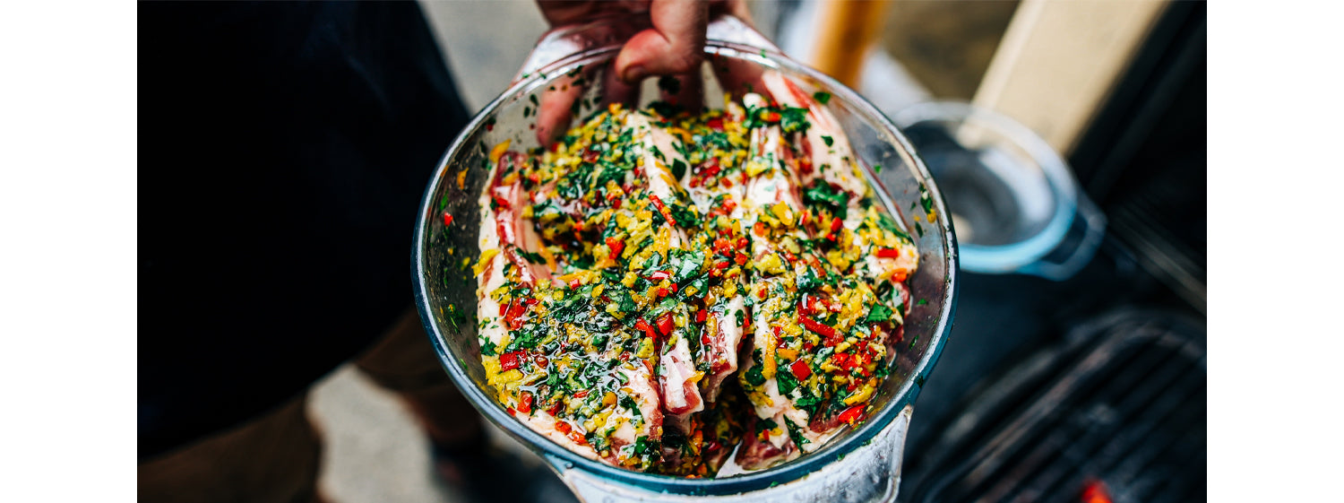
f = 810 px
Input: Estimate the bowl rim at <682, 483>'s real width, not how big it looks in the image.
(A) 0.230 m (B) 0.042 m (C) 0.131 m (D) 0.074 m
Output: (A)
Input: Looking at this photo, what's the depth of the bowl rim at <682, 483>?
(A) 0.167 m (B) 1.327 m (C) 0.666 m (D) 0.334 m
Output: (D)
